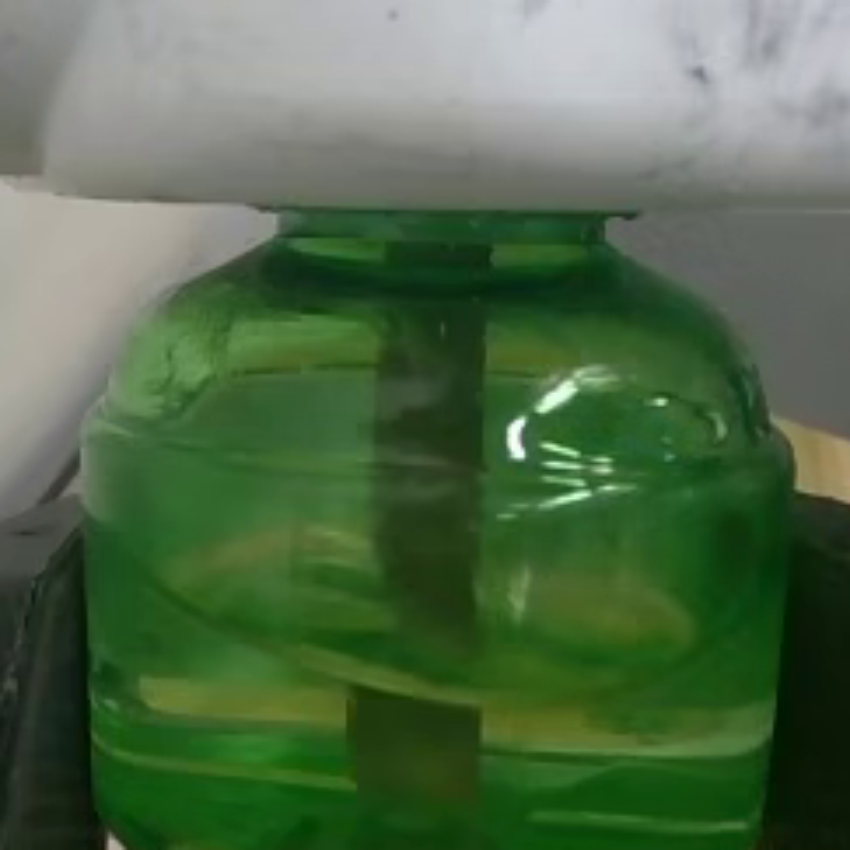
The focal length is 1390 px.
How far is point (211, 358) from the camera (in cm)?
7.5
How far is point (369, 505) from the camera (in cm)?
7.0
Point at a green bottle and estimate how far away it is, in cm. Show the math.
Position in the image: (435, 480)
Opposite edges: (89, 580), (781, 580)
Size in the image = 781 - 89 = 692 px
Physical size: about 3.8 cm
Depth = focal length * physical size / size in the image = 1390 * 3.8 / 692 = 7.6 cm
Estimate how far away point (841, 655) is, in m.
0.07
